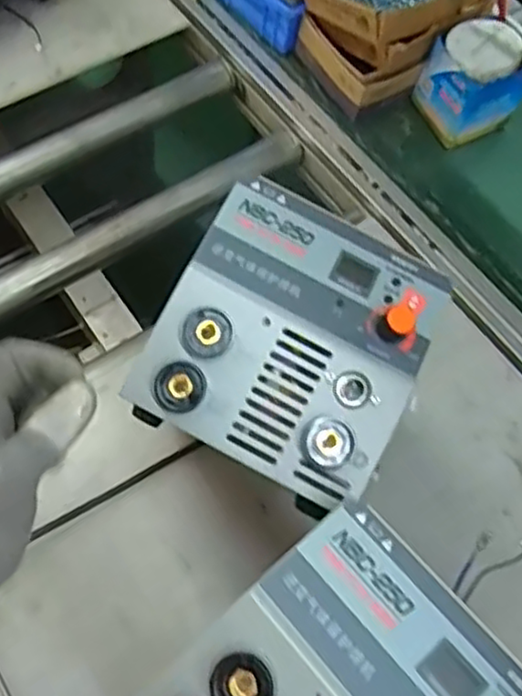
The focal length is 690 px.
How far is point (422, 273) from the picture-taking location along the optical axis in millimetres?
458

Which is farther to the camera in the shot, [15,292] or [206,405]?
[15,292]

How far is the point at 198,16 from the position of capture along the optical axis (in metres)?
0.950

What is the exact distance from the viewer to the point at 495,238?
0.844 m

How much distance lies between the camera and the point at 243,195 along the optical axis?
1.459 feet

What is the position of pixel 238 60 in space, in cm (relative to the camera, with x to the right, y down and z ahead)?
(-3.2, -39.4, 94.3)

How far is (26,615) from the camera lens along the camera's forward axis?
605 mm

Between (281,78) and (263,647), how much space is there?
752 millimetres

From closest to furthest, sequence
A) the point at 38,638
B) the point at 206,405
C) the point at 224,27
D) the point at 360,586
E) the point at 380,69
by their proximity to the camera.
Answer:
the point at 360,586 → the point at 206,405 → the point at 38,638 → the point at 380,69 → the point at 224,27

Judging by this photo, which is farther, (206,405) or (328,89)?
(328,89)

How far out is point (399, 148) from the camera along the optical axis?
880 millimetres

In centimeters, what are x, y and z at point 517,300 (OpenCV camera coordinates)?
(28.6, -5.5, 81.5)

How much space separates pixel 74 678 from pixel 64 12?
828mm

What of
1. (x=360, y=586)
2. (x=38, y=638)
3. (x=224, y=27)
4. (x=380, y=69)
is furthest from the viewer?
(x=224, y=27)

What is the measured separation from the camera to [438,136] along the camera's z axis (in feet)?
2.913

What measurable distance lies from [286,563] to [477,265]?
553mm

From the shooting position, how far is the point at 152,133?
125.7cm

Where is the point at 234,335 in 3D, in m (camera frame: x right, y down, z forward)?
(-0.016, -0.008, 0.416)

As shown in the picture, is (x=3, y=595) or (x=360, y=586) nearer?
(x=360, y=586)

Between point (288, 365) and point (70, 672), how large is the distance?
0.367 metres

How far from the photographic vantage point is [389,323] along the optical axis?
422 millimetres

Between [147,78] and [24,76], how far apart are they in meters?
0.170

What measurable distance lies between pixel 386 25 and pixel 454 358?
379mm
